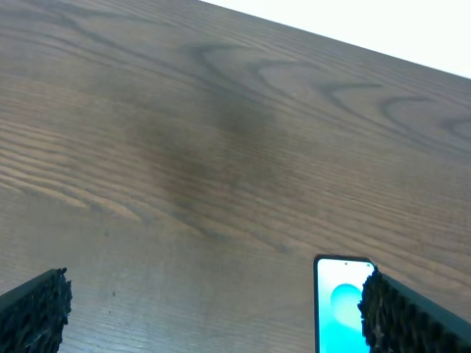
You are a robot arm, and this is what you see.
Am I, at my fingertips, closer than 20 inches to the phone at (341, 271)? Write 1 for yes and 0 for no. 1
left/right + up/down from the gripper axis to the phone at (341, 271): right: 5.7 inches, down: 7.6 inches
